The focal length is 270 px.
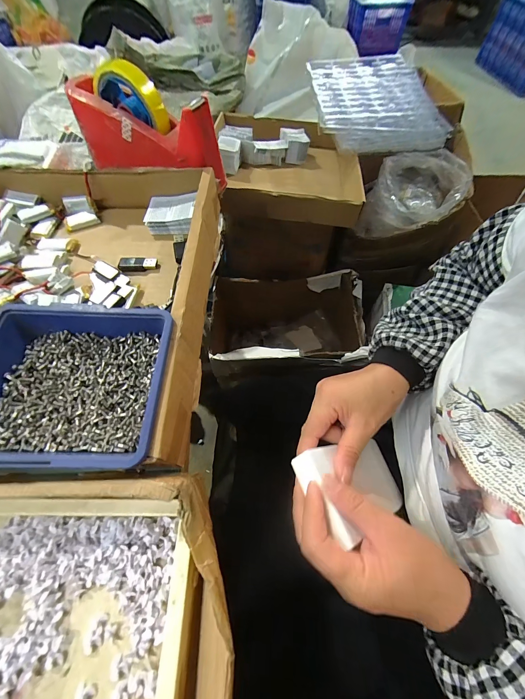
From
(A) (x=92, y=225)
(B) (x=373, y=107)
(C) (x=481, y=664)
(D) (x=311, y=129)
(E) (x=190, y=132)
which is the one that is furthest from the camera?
(D) (x=311, y=129)

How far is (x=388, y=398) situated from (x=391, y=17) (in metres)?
2.694

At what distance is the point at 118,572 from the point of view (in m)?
0.179

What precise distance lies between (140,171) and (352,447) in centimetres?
39.7

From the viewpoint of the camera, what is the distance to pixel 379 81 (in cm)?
66.3

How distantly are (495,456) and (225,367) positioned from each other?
60.1cm

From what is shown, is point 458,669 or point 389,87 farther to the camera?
point 389,87

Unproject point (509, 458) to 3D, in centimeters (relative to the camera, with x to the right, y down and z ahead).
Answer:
(16.1, 7.1, 17.7)

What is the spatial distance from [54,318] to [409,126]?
79.3cm

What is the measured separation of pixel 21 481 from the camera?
0.173 m

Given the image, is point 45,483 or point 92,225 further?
point 92,225

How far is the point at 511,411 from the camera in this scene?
18.1 centimetres

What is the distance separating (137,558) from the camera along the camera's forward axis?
0.182 meters

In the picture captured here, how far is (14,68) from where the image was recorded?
107.6cm

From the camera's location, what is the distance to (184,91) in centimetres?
107.2

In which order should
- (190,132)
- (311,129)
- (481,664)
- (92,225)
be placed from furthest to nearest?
(311,129), (92,225), (190,132), (481,664)

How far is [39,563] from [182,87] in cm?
148.0

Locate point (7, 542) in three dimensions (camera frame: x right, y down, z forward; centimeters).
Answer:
(-17.6, 13.3, 18.7)

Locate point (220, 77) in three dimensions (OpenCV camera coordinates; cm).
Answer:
(-16.1, -104.0, 103.6)

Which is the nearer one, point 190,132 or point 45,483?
point 45,483

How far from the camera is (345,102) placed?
0.614 m

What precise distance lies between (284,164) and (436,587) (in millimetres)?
853

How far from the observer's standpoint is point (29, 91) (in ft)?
3.751
